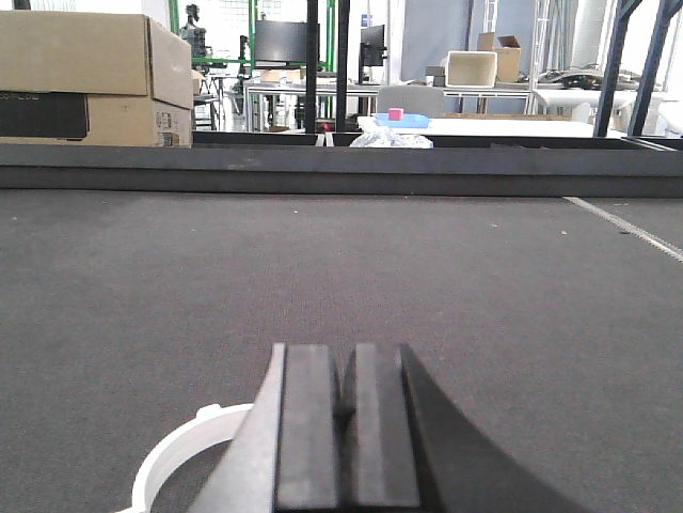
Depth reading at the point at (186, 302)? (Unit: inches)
21.2 inches
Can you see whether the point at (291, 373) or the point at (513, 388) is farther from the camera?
The point at (513, 388)
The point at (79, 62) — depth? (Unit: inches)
35.6 inches
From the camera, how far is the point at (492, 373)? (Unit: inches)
16.7 inches
